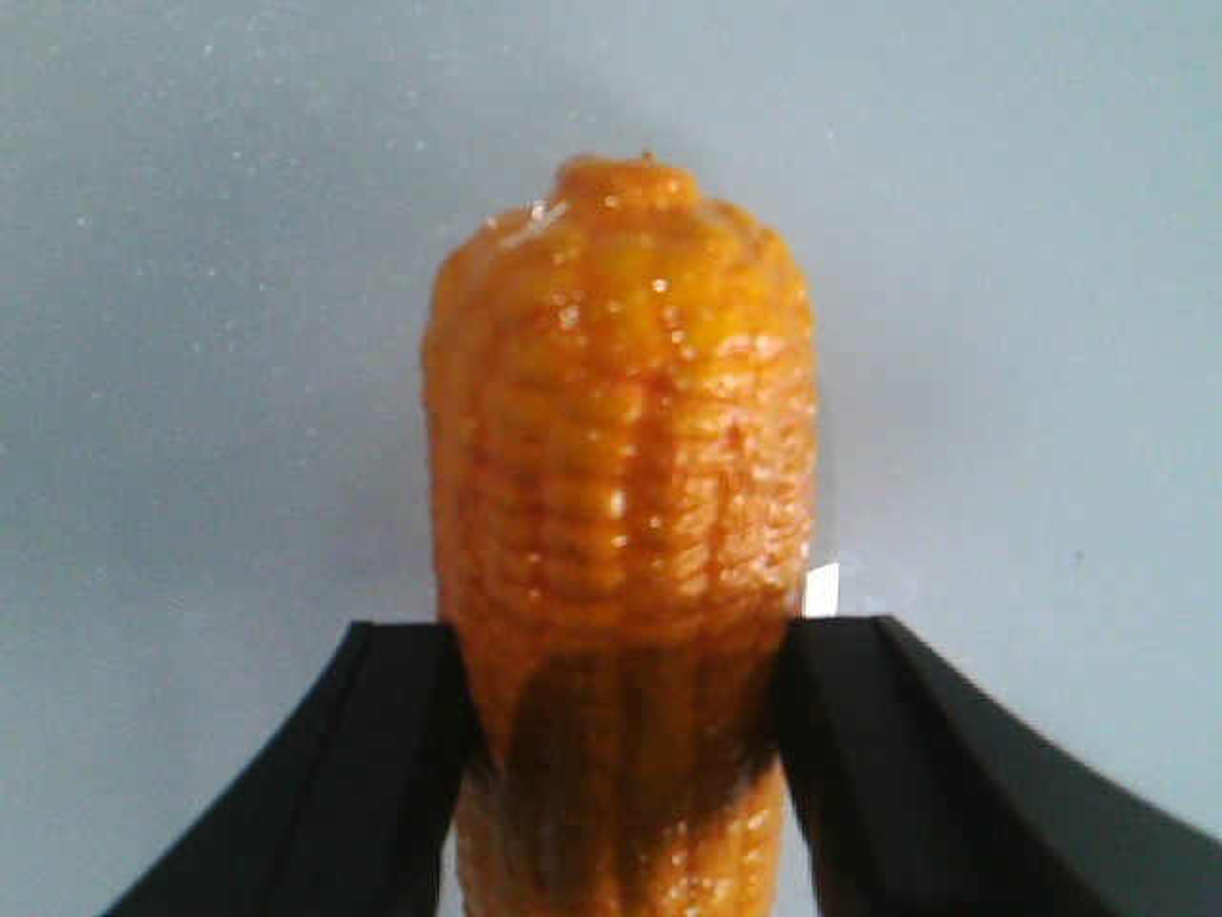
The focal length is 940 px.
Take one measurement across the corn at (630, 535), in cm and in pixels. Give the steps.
True span ≈ 4.1 cm
Opposite edges: (436, 535), (808, 535)
Span in pixels = 808 - 436 = 372 px
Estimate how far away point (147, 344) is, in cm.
12.6
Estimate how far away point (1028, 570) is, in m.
0.139
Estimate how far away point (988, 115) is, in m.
0.127
